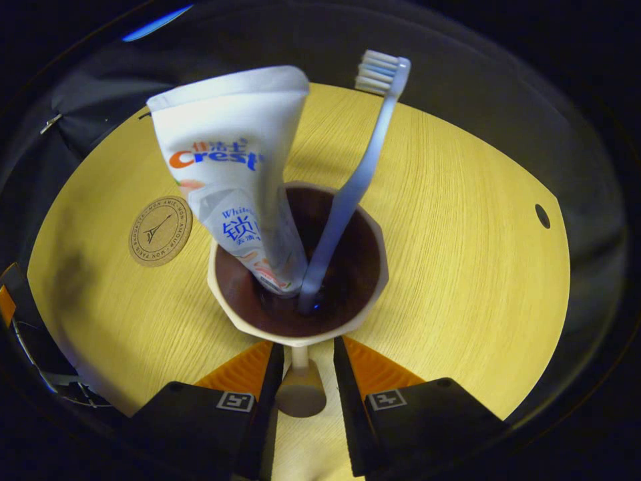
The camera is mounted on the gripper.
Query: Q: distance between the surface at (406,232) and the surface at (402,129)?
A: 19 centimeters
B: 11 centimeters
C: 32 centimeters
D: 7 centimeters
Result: A: 19 centimeters
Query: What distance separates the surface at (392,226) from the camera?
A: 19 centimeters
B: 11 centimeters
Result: A: 19 centimeters
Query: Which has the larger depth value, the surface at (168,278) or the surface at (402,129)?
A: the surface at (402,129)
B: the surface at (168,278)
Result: A: the surface at (402,129)
